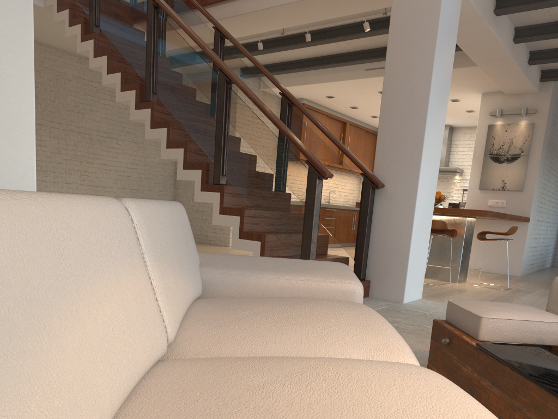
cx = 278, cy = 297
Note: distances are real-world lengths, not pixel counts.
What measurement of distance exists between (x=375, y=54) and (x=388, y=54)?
111 inches

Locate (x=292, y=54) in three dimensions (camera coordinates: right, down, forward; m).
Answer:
(0.21, -3.66, 7.14)

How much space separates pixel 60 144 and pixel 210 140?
434 cm

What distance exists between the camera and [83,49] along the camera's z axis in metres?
5.20

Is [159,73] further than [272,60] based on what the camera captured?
No

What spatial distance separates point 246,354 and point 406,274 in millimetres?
3290

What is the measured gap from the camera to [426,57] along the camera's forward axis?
396 centimetres

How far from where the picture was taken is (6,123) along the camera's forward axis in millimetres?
1472

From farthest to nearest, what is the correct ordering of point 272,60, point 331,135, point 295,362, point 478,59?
point 272,60, point 478,59, point 331,135, point 295,362

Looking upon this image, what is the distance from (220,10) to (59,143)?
346cm

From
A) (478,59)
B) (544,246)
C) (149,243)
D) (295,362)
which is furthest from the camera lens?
(544,246)

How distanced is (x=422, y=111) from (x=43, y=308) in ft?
13.4

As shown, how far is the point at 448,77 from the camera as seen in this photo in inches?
167

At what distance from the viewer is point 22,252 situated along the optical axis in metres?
0.58

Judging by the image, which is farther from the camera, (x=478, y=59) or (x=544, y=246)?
(x=544, y=246)

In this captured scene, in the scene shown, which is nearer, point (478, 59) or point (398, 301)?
point (398, 301)

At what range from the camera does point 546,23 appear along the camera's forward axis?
536 centimetres

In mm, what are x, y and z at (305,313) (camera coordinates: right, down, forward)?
(86, 50, 1509)

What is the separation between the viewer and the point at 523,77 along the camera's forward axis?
252 inches

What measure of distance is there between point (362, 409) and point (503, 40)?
593 cm

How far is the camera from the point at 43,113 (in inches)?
281

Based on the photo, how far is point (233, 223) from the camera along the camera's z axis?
4.12 meters

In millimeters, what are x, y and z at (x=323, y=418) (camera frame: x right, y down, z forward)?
(72, 192, 758)
